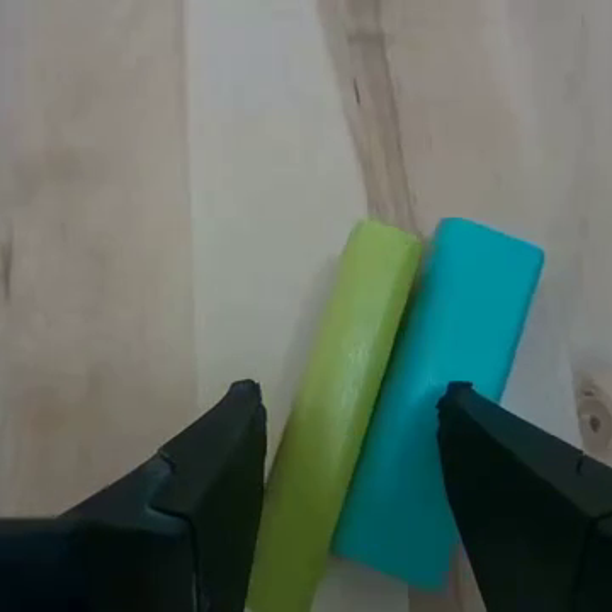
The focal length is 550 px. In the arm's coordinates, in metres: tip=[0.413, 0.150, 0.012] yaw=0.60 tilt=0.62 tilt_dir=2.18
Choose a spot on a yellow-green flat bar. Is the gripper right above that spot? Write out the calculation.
Yellow-green flat bar: pixel (332, 408)
Spot straight below the gripper: (354, 407)
Offset right in the picture ≈ -0.004 m
Offset up in the picture ≈ -0.001 m
Picture right, in the arm's axes = (cos(yaw), sin(yaw)) = (cos(0.60), sin(0.60)) = (0.825, 0.565)
Picture up, in the arm's axes = (-sin(yaw), cos(yaw)) = (-0.565, 0.825)
Move = offset right × picture right + offset up × picture up = -0.004 × (0.825, 0.565) + (-0.001) × (-0.565, 0.825) = (-0.003, -0.003) m
New position = tip + move = (0.413, 0.150) + (-0.003, -0.003) = (0.410, 0.147) m
Distance to move = √((-0.003)² + (-0.003)²) = 0.004 m
Lined up (within 0.02 m)? 0.004 < 0.02, so yes
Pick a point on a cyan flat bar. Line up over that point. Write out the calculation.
Cyan flat bar: pixel (432, 361)
Spot straight below the gripper: (354, 407)
Offset right in the picture ≈ 0.017 m
Offset up in the picture ≈ 0.009 m
Picture right, in the arm's axes = (cos(yaw), sin(yaw)) = (cos(0.60), sin(0.60)) = (0.825, 0.565)
Picture up, in the arm's axes = (-sin(yaw), cos(yaw)) = (-0.565, 0.825)
Move = offset right × picture right + offset up × picture up = 0.017 × (0.825, 0.565) + 0.009 × (-0.565, 0.825) = (0.009, 0.017) m
New position = tip + move = (0.413, 0.150) + (0.009, 0.017) = (0.422, 0.167) m
Distance to move = √(0.009² + 0.017²) = 0.019 m
Lined up before moving (within 0.02 m)? 0.019 < 0.02, so yes
